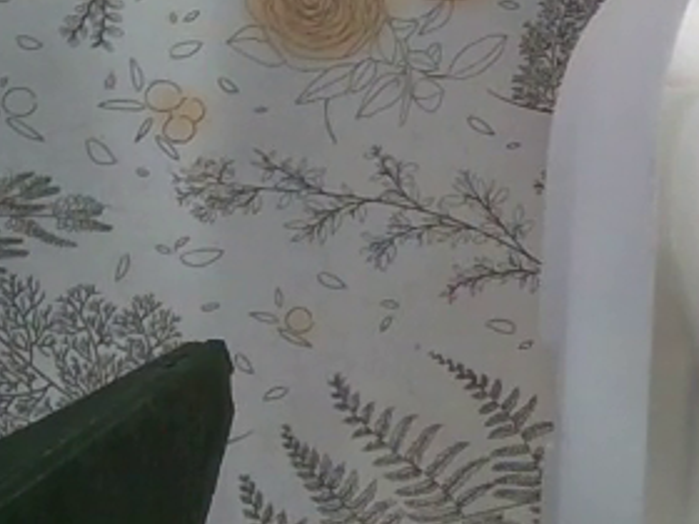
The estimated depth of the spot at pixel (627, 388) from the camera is 12.0 centimeters.
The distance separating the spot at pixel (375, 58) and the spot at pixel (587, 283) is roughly 20.1 centimeters.
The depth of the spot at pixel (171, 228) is 31.0 centimeters.
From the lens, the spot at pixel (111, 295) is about 30.9 centimeters away.
